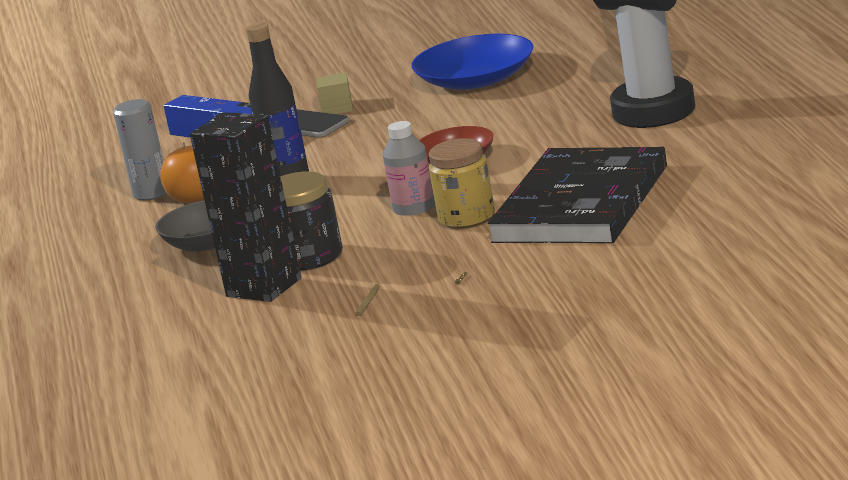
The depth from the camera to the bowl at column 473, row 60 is 3.57m.
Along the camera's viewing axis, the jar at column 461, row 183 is 2.98m out.
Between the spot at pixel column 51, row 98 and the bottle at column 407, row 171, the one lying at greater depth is the spot at pixel column 51, row 98.
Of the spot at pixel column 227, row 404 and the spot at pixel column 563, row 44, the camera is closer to the spot at pixel column 227, row 404.
